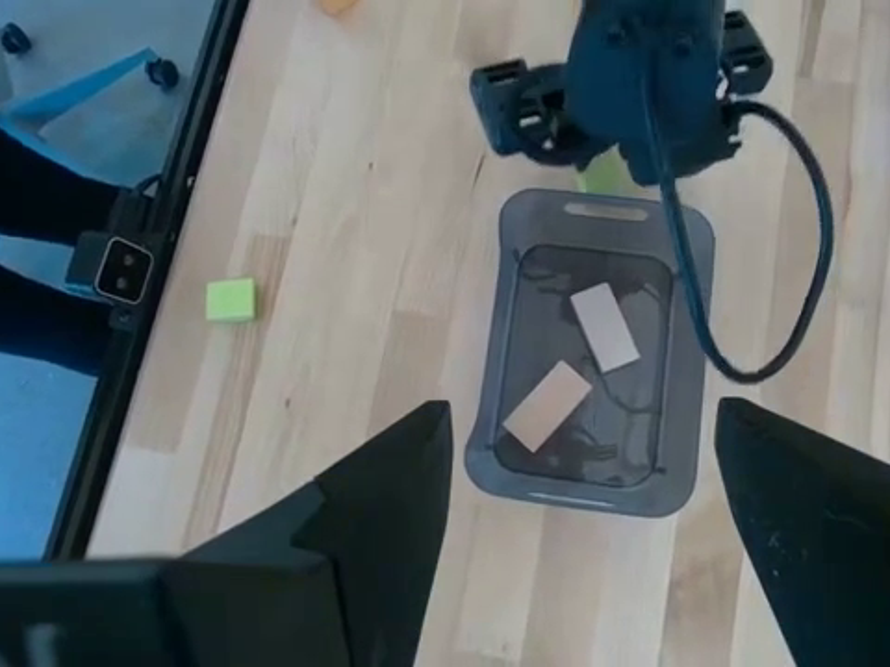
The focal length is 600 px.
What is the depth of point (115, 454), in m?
0.455
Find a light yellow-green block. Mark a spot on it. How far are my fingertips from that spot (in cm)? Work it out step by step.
Where the fingertips would meet: at (580, 435), depth ≈ 10.9 cm
Light yellow-green block: at (227, 293), depth ≈ 45.7 cm
Forward = object depth - fingertip depth = 45.7 - 10.9 = 34.8 cm
Right of the fingertips ≈ -23.6 cm
Down from the fingertips ≈ -4.9 cm
Distance = √(forward² + right² + down²) = √(34.8² + (-23.6)² + (-4.9)²) = 42.3 cm
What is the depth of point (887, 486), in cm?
7.0
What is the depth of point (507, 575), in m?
0.427
